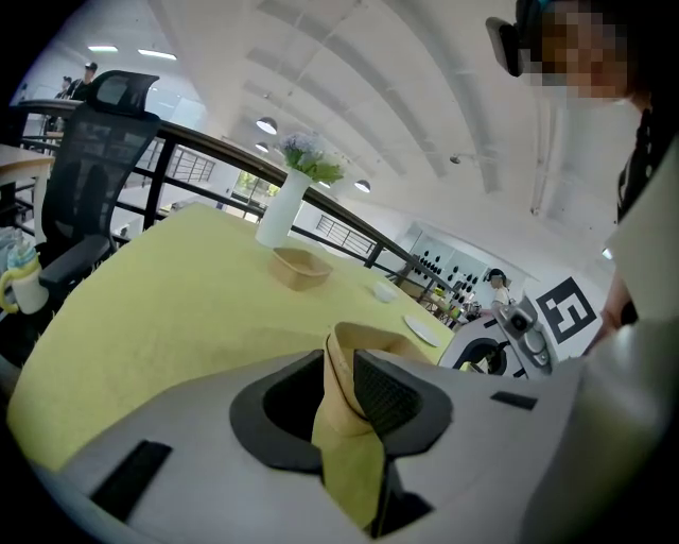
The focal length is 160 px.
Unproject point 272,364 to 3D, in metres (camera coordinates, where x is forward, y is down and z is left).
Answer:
(0.079, 0.053, 0.039)

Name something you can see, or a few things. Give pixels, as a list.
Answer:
- tan wall [342, 409]

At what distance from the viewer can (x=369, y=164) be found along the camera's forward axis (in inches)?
200.43

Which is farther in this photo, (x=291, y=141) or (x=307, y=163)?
(x=307, y=163)

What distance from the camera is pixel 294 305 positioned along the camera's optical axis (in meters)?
0.274

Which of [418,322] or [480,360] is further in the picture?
[418,322]

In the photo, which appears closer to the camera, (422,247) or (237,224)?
(237,224)

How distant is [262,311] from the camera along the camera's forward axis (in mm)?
217

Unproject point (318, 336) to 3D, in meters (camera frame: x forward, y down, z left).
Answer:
(0.236, 0.101, 0.034)

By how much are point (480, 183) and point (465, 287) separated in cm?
320.6

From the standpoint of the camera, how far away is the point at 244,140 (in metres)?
4.218

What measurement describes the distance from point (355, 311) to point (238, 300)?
260 mm

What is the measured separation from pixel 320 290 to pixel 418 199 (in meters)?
5.288

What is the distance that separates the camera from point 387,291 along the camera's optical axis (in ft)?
1.847

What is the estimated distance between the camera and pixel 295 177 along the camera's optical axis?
41.4 centimetres

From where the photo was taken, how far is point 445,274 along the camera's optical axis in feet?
16.610

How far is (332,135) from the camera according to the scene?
4240 mm

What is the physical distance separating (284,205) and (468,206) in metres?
4.821
